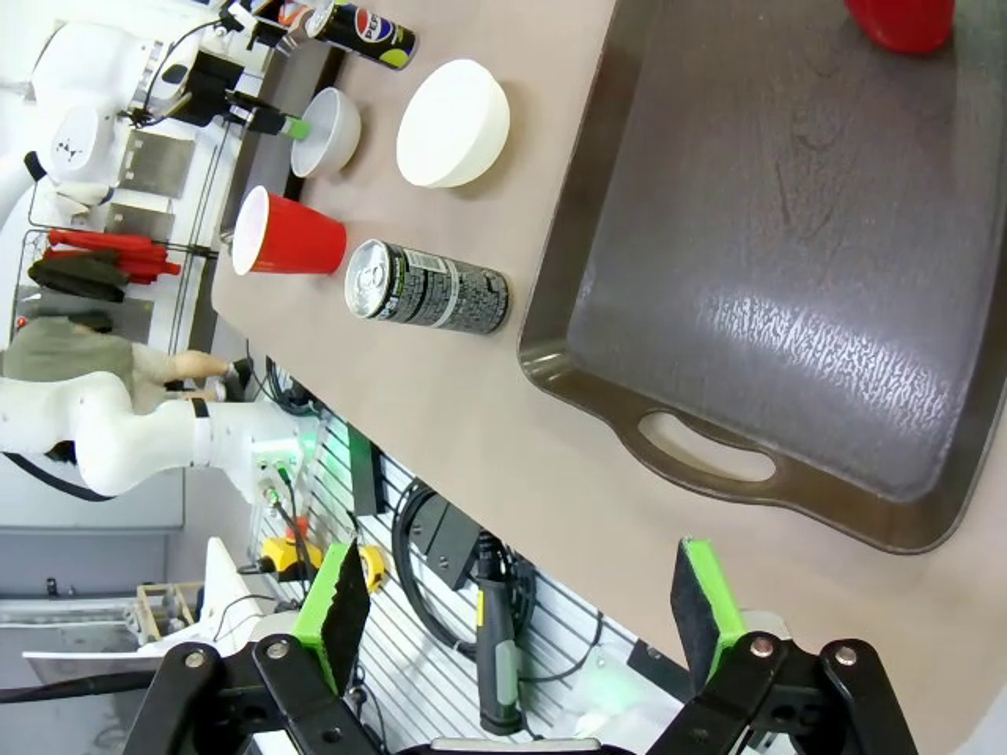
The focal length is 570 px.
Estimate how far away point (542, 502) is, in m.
0.395
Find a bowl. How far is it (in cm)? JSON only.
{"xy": [457, 121], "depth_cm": 41.5}
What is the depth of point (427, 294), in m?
0.371
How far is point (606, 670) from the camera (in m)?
0.503
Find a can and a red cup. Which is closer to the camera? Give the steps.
Can: pixel (397, 283), depth ≈ 35.1 cm
Red cup: pixel (280, 236), depth ≈ 54.5 cm
Compare the depths: 35.1 < 54.5
Closer: can
